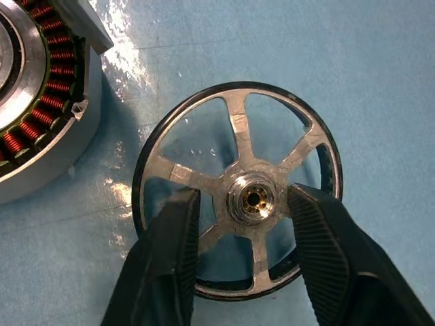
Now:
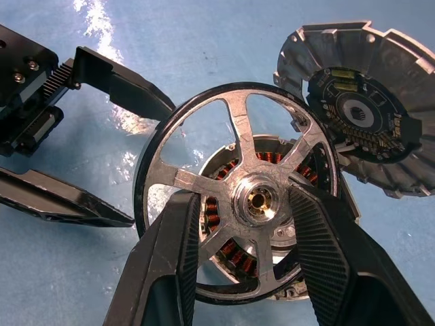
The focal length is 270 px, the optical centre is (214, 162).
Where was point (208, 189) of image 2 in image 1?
moved
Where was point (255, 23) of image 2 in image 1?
out of view
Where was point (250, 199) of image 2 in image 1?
moved
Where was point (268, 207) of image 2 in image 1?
moved
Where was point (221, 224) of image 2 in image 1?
moved
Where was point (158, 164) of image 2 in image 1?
moved
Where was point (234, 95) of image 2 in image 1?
moved
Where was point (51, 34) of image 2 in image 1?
out of view
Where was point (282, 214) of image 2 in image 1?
on the gripper
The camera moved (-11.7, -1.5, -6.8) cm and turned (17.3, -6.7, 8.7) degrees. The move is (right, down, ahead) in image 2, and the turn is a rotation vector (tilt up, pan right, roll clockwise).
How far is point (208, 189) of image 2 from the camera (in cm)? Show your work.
Same point in image 1: it moved, so can't triangulate
Estimated depth ≈ 9.5 cm
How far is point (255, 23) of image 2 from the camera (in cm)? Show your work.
Same point in image 1: out of view, so can't triangulate
Estimated depth ≈ 29.8 cm
